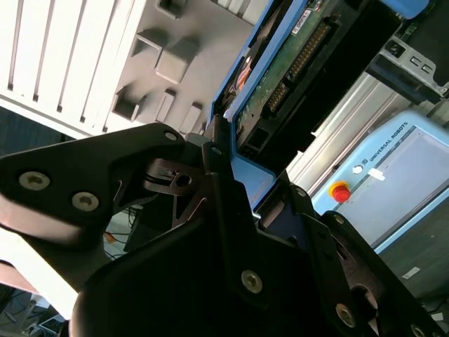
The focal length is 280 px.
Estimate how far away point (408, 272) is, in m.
1.926
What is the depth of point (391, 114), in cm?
44.4
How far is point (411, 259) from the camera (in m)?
1.846
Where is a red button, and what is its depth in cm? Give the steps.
Position in the image: (340, 193)
Opposite edges: (334, 187), (347, 200)
Apparent size = sqrt((347 - 334)^2 + (200 - 187)^2) = 18 px
Actual size: about 3.2 cm
Distance = focal length * actual size / apparent size = 280 * 3.2 / 18 = 49.8 cm
